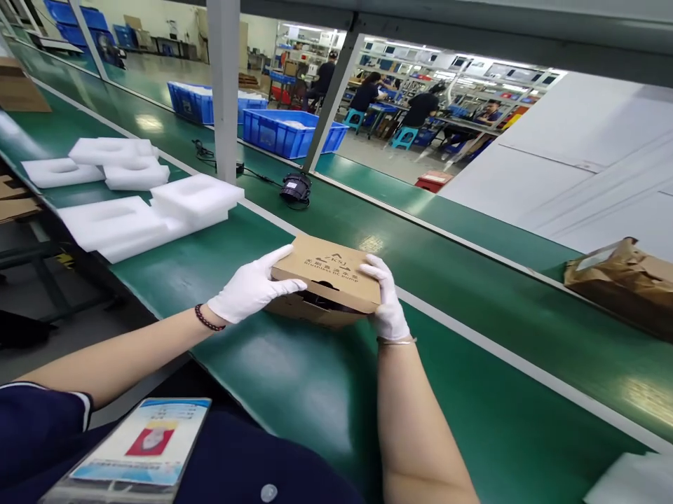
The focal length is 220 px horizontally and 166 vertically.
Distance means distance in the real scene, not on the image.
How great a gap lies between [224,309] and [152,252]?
0.343 meters

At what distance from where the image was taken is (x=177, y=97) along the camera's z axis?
0.978 m

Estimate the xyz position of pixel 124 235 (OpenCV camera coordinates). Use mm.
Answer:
(-417, -42, 353)

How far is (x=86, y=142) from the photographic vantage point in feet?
1.514

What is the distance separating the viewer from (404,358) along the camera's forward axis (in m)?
0.341

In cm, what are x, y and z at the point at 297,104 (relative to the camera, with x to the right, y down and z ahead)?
(-83.2, -415.9, 446.0)

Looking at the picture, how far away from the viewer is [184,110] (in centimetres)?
101.9

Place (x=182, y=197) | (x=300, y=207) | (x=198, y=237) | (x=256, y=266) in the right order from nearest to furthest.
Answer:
(x=256, y=266) < (x=182, y=197) < (x=198, y=237) < (x=300, y=207)

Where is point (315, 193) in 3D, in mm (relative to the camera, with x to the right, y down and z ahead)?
(-89, -311, 860)

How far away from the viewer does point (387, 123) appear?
14.027ft

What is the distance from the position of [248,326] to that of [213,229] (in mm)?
336

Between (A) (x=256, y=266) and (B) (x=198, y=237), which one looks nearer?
(A) (x=256, y=266)

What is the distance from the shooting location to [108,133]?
29.57 inches

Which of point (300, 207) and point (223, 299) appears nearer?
point (223, 299)

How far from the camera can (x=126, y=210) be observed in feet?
1.226

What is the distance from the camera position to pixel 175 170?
0.651 metres

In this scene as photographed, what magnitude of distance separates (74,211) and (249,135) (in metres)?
0.950

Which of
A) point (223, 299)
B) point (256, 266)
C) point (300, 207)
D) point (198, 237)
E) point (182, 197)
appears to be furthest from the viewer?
point (300, 207)

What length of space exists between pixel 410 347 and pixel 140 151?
94.0 centimetres

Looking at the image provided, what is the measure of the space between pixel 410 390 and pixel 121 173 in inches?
34.27

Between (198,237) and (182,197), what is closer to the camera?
(182,197)

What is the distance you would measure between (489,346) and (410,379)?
0.301 metres

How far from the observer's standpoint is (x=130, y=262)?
1.258 feet
